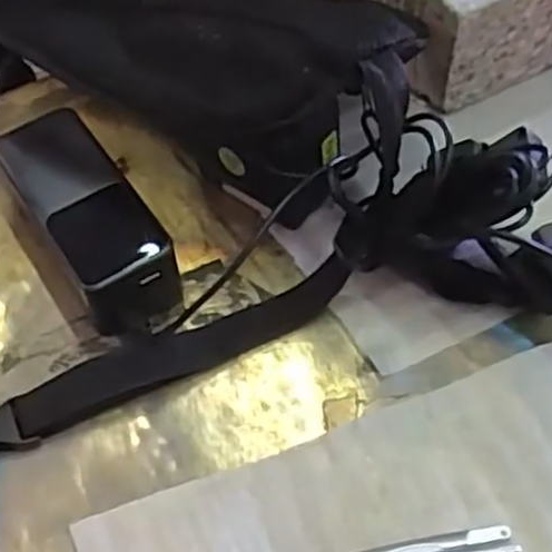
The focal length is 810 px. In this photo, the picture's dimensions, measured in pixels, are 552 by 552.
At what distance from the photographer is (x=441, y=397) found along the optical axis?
1.352ft

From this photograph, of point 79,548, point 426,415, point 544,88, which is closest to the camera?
point 79,548

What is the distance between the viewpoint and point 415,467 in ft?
1.286

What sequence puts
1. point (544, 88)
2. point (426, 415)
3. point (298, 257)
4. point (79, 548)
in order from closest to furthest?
point (79, 548), point (426, 415), point (298, 257), point (544, 88)

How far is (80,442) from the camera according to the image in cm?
40.4

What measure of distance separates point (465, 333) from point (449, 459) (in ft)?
0.239

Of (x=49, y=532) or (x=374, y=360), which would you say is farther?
(x=374, y=360)

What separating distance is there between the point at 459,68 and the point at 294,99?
14.0 cm

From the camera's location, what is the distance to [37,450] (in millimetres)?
399

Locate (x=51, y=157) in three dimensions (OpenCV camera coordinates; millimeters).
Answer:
(-128, -67, 459)

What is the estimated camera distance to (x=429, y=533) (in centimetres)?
37.0

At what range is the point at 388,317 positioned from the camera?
0.440 metres

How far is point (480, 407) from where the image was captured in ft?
1.332

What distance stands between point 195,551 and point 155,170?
0.252 metres

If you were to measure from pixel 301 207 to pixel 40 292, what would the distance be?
0.521 ft

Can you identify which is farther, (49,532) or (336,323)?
(336,323)

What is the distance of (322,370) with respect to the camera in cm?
42.4

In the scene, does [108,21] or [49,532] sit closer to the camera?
[49,532]

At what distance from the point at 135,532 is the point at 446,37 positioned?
328 millimetres

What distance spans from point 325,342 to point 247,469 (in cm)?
8.2

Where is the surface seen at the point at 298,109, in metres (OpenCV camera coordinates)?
(0.011, -0.084, 0.415)

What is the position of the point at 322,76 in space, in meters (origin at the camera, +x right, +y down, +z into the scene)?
(0.022, -0.098, 0.404)

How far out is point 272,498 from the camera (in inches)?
15.16
